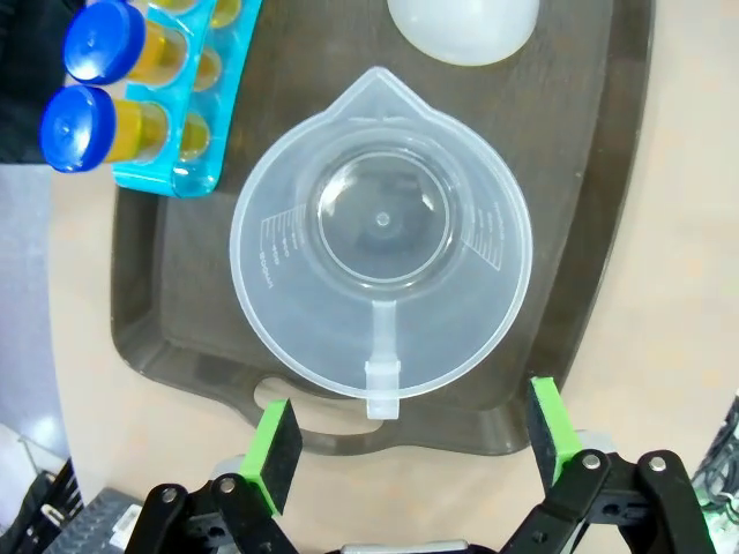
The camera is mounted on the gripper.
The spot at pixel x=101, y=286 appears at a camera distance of 26cm.
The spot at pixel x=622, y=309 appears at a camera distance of 25cm.
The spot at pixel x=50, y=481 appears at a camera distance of 145cm.
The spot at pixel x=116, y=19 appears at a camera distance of 11cm.
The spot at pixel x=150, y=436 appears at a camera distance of 29cm.
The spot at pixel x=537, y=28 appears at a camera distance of 20cm.
